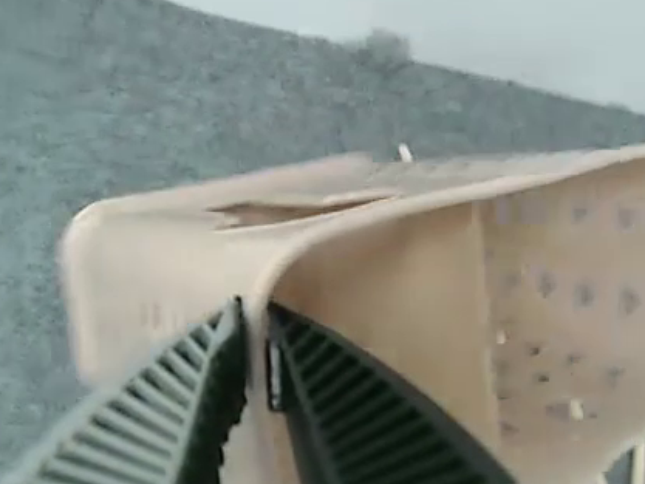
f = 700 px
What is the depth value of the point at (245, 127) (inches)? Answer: 15 inches
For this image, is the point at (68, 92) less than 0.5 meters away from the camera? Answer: yes
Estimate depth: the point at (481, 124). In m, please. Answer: 0.42 meters
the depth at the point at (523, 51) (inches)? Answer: 17 inches
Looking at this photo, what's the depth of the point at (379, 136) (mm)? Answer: 399 millimeters
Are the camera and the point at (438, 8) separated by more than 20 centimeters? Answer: yes
